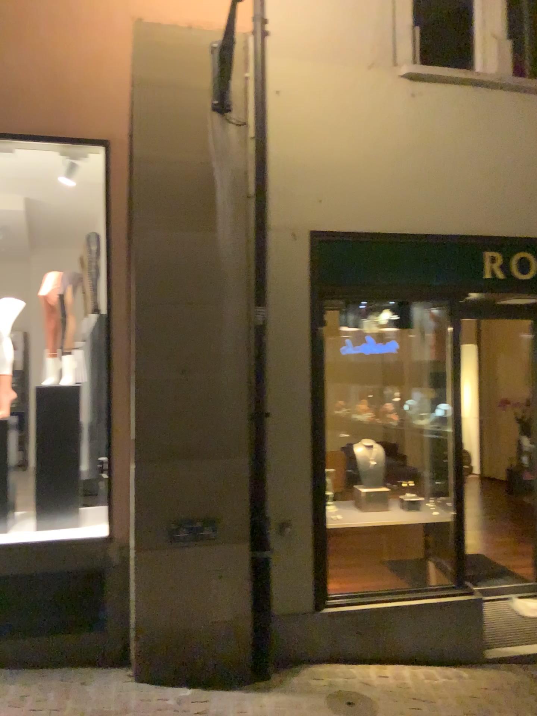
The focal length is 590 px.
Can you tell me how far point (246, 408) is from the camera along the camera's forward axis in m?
3.65

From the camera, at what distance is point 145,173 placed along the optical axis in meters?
3.62

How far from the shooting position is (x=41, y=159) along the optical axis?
372 centimetres

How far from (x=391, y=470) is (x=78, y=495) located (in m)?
2.38

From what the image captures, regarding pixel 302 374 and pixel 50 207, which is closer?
pixel 302 374

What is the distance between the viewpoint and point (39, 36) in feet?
11.6

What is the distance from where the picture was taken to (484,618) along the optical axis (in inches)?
175

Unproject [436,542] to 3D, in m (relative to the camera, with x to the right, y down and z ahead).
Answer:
(1.27, 1.45, 4.48)

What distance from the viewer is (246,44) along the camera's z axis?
148 inches

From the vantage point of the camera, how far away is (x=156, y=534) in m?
3.48

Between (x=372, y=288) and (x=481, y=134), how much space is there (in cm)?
136

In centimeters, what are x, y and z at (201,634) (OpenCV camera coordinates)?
(-39, 167, 349)

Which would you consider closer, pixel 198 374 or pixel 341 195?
pixel 198 374

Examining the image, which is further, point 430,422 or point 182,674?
point 430,422

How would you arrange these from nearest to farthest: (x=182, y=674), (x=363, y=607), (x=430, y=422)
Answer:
(x=182, y=674), (x=363, y=607), (x=430, y=422)

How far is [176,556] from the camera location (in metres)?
3.49

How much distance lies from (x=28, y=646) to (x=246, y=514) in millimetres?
1452

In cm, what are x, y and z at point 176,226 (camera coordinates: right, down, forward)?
(-56, -76, 363)

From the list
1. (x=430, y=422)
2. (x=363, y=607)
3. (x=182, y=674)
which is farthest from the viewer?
(x=430, y=422)

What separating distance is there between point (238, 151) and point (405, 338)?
6.78 feet

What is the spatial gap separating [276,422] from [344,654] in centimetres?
157

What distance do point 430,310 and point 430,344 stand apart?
70 centimetres

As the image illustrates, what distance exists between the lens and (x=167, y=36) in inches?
145
